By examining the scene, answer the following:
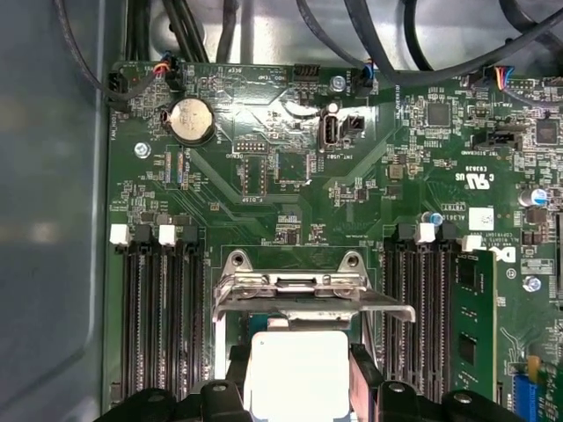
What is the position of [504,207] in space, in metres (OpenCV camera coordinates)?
(0.114, -0.004, 0.176)

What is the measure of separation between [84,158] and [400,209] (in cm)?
14.8

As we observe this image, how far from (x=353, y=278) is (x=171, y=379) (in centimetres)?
9.8

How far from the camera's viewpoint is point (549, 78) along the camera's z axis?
0.589 feet

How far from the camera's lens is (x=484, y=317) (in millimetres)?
146

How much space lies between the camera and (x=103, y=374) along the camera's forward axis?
0.162 metres

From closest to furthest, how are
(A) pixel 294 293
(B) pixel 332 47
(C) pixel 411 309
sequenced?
(C) pixel 411 309 → (B) pixel 332 47 → (A) pixel 294 293

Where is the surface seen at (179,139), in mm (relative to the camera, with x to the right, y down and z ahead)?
(-48, -36, 166)

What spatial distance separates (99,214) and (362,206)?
0.125 metres

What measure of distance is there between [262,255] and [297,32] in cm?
12.1

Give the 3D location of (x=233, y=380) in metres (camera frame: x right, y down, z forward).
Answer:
(-0.016, 0.056, 0.118)

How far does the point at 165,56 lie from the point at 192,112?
26 mm

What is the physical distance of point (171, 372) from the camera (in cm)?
16.2

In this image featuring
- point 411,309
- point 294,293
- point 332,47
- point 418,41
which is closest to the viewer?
point 411,309

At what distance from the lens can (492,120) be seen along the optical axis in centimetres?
17.7

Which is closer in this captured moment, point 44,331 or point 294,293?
point 44,331

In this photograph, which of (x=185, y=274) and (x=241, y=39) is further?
(x=241, y=39)

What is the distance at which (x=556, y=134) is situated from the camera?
7.03 inches

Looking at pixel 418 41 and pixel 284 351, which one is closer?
pixel 284 351

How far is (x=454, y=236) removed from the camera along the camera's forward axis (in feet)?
0.510

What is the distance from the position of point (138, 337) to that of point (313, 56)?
0.167 metres

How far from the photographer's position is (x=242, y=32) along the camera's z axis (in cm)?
18.6

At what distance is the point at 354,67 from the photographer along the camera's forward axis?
176 millimetres
